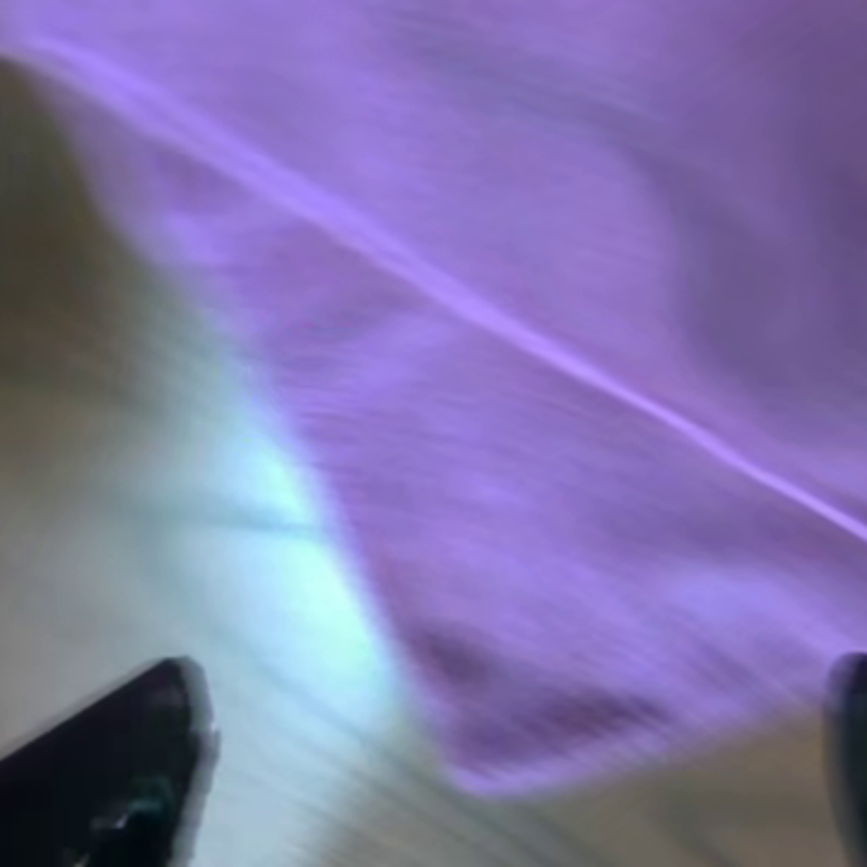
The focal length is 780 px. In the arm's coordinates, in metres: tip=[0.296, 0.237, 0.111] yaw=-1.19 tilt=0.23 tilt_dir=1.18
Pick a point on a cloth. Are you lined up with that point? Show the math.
Cloth: pixel (750, 299)
Going straight down, the gripper lands at: (585, 443)
Error right in the image ≈ 0.039 m
Error up in the image ≈ 0.039 m
Image right, in the arm's axes = (cos(yaw), sin(yaw)) = (cos(-1.19), sin(-1.19)) = (0.372, -0.928)
Image up, in the arm's axes = (-sin(yaw), cos(yaw)) = (0.928, 0.372)
Move = error right × image right + error up × image up = 0.039 × (0.372, -0.928) + 0.039 × (0.928, 0.372) = (0.051, -0.022) m
Target = tip + move = (0.296, 0.237) + (0.051, -0.022) = (0.347, 0.215) m
Length of the move = √(0.051² + (-0.022)²) = 0.056 m
Lined up (within 0.02 m)? 0.056 ≥ 0.02, so no
